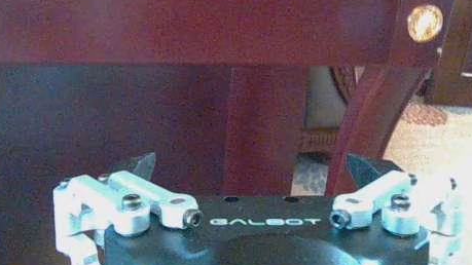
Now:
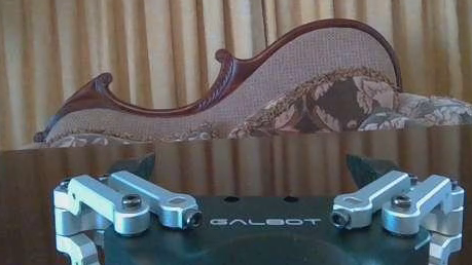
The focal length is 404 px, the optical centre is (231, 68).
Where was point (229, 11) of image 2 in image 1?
out of view
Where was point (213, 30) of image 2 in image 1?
out of view
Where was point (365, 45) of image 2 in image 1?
out of view
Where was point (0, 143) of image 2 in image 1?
out of view
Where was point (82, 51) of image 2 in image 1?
out of view
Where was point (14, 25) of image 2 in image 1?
out of view
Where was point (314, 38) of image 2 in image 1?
out of view
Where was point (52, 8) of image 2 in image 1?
out of view
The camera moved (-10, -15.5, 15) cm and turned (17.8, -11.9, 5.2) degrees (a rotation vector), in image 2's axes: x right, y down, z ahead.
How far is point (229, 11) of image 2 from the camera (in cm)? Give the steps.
In image 1: out of view, so can't triangulate
Estimated depth ≈ 229.7 cm
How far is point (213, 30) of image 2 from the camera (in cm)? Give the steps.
In image 1: out of view, so can't triangulate
Estimated depth ≈ 230.3 cm
